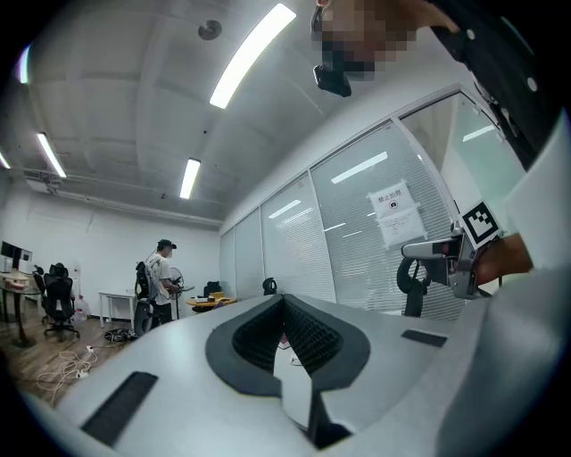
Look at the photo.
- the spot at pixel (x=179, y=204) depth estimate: 3.32 m
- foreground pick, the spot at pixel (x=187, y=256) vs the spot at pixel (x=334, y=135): the spot at pixel (x=334, y=135)
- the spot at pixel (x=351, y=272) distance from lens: 1.07 m
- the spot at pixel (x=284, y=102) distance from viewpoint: 1.73 m
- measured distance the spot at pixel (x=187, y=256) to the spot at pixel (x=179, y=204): 1.51 m
